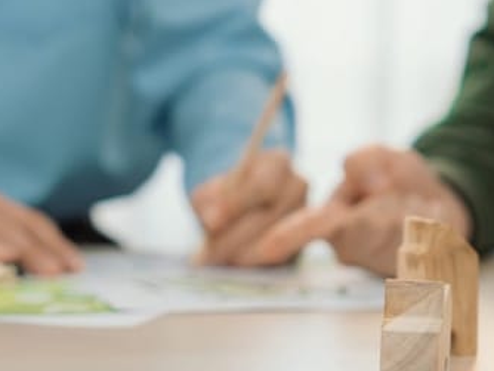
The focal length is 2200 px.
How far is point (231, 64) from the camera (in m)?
1.84
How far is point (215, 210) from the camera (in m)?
1.60
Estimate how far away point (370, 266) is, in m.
1.53
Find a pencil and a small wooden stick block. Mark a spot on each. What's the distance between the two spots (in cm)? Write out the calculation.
Pencil: at (250, 148), depth ≈ 159.5 cm
Small wooden stick block: at (444, 266), depth ≈ 120.4 cm
Gap across the image ≈ 14.7 cm
Depth gap = 159.5 - 120.4 = 39.1 cm
Straight-line distance = √(gap across the image² + depth gap²) = √(14.7² + 39.1²) = 41.8 cm
